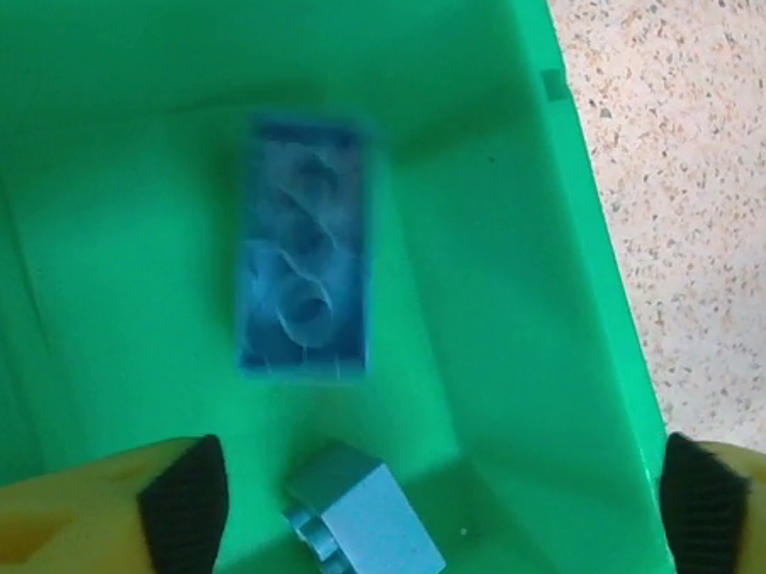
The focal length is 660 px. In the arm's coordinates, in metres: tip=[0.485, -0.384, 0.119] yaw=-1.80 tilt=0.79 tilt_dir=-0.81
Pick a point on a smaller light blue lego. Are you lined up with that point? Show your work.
Smaller light blue lego: at (367, 528)
Going straight down, the gripper lands at: (270, 409)
Error right in the picture ≈ 0.016 m
Error up in the picture ≈ -0.026 m
Picture right, in the arm's axes = (cos(yaw), sin(yaw)) = (cos(-1.80), sin(-1.80)) = (-0.227, -0.974)
Picture up, in the arm's axes = (-sin(yaw), cos(yaw)) = (0.974, -0.227)
Move = error right · picture right + error up · picture up = 0.016 · (-0.227, -0.974) + (-0.026) · (0.974, -0.227) = (-0.029, -0.010) m
Target = tip + move = (0.485, -0.384) + (-0.029, -0.010) = (0.456, -0.394) m
Distance to move = √((-0.029)² + (-0.010)²) = 0.031 m
Lined up (within 0.02 m)? 0.031 ≥ 0.02, so no
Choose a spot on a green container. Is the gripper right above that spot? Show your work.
Green container: at (571, 335)
Going straight down, the gripper lands at: (270, 409)
Error right in the picture ≈ 0.049 m
Error up in the picture ≈ 0.020 m
Picture right, in the arm's axes = (cos(yaw), sin(yaw)) = (cos(-1.80), sin(-1.80)) = (-0.227, -0.974)
Picture up, in the arm's axes = (-sin(yaw), cos(yaw)) = (0.974, -0.227)
Move = error right · picture right + error up · picture up = 0.049 · (-0.227, -0.974) + 0.020 · (0.974, -0.227) = (0.008, -0.052) m
Target = tip + move = (0.485, -0.384) + (0.008, -0.052) = (0.493, -0.436) m
Distance to move = √(0.008² + (-0.052)²) = 0.053 m
Lined up (within 0.02 m)? 0.053 ≥ 0.02, so no
